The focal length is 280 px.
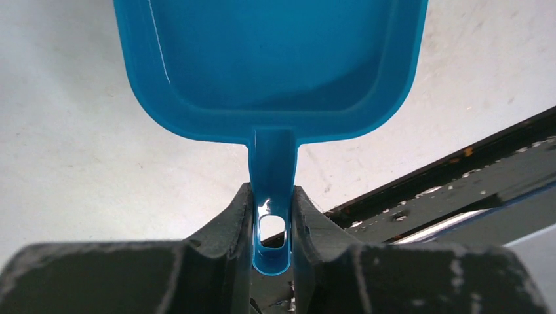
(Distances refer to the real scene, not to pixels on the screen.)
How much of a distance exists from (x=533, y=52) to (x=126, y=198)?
1.116 feet

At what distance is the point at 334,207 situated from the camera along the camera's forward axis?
0.26 metres

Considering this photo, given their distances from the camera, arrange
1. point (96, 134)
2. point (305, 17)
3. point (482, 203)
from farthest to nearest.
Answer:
point (482, 203) > point (96, 134) > point (305, 17)

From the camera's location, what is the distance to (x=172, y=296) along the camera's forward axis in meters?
0.03

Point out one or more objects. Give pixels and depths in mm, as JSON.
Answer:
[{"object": "pan", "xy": [269, 65], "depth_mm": 122}]

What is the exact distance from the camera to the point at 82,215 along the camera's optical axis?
0.23 meters

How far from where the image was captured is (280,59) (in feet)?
0.40

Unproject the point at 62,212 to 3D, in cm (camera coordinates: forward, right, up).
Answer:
(22.6, -17.6, -4.4)

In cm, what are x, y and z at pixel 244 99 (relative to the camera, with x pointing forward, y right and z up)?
(12.5, -1.5, 2.6)

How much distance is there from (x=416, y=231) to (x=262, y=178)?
0.23 m

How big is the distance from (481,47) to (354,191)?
148 mm

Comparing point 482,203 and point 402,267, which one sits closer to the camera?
point 402,267

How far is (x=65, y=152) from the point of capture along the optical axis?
0.665 ft

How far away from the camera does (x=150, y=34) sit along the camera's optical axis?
11.4 cm

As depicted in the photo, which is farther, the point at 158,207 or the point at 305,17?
the point at 158,207

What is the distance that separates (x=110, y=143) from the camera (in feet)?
0.67

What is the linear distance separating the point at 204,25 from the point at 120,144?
0.434ft

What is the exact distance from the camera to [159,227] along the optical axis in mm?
246
